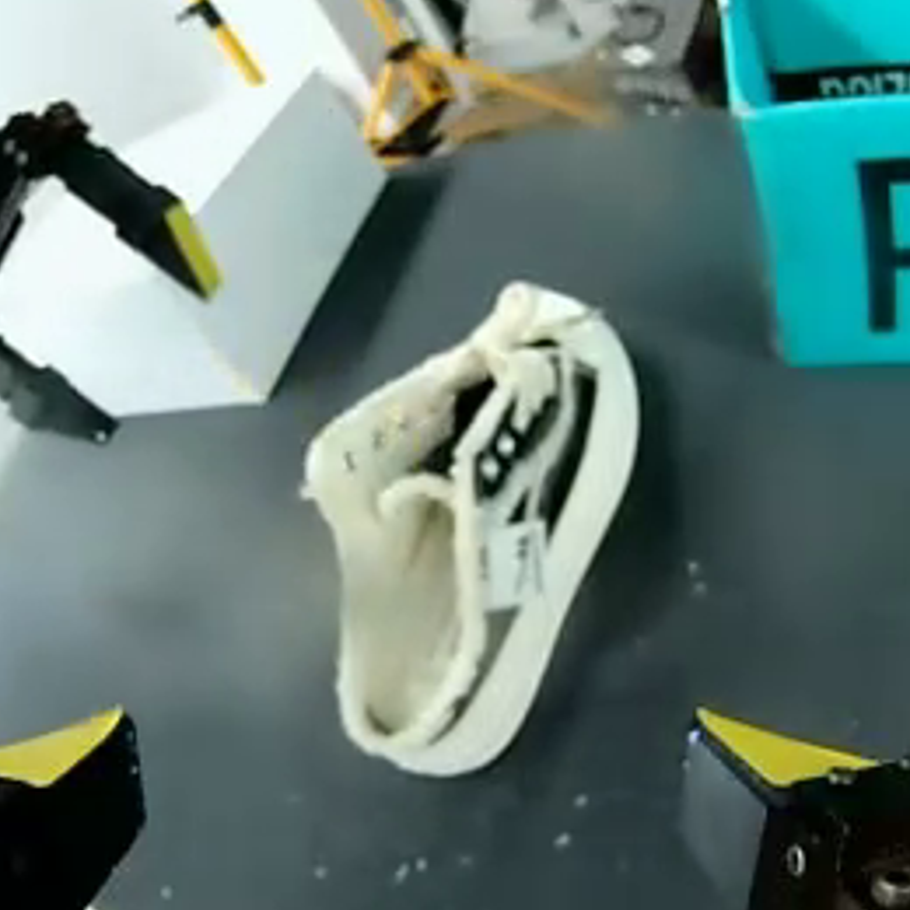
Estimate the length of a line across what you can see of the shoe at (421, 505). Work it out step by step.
Physical size ≈ 13.9 cm
Endpoints: (310, 457), (583, 575)
Apparent size = √((583 - 310)² + (575 - 457)²) = 297 px
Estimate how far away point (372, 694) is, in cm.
31.7
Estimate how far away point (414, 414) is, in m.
0.356
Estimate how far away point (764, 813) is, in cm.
8.1
